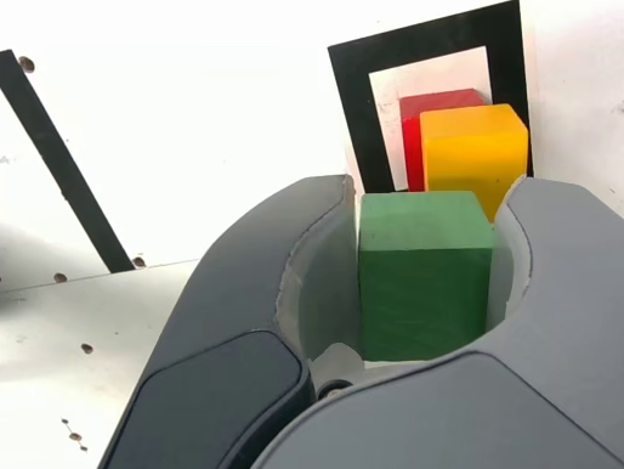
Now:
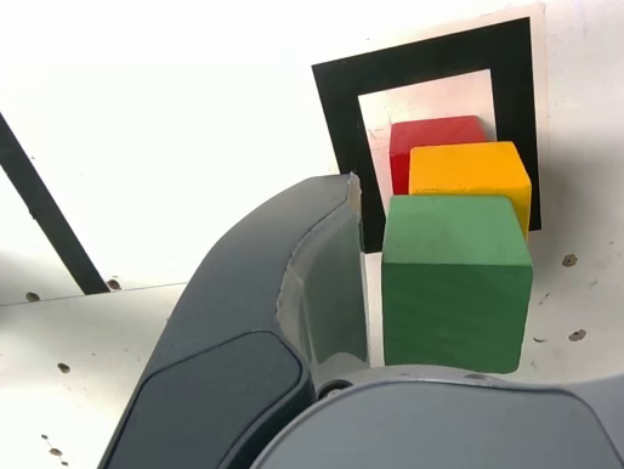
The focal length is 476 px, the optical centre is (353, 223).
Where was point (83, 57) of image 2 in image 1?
[118, 44]
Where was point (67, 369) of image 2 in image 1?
[90, 350]
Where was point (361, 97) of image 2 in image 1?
[371, 75]
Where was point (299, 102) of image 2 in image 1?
[316, 81]
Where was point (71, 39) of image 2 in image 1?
[108, 28]
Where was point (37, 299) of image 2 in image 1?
[64, 280]
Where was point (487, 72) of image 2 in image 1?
[483, 49]
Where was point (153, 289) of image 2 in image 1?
[176, 265]
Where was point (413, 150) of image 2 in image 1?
[422, 113]
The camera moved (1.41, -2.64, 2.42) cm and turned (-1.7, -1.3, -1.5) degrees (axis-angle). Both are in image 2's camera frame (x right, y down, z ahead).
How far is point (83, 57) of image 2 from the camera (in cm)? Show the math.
Match in image 1: (118, 44)
Lens distortion: small
With the camera's turn undone = (118, 44) rotated by (1.7, 1.3, 1.5) degrees = (134, 24)
Shift in x = 134 − 83 = 51 px
Pixels from centre = 134 − 353 = -219 px
Depth = (focal length × move right − pixels from centre × move ahead) ÷ shift = (476 × 1.41 − (-219) × 2.42) ÷ 51 = (671.16 − (-529.98)) ÷ 51 = 1201.14 ÷ 51 = 23.6 cm
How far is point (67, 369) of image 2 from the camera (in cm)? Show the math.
Match in image 1: (90, 350)
Lens distortion: small
With the camera's turn undone = (90, 350) rotated by (1.7, 1.3, 1.5) degrees = (103, 327)
Shift in y = 327 − 369 = -42 px
Pixels from centre = 327 − 223 = 104 px
Depth = (focal length × move down − pixels from centre × move ahead) ÷ shift = (476 × (-2.64) − 104 × 2.42) ÷ (-42) = (-1256.64 − 251.68) ÷ (-42) = -1508.32 ÷ (-42) = 35.9 cm
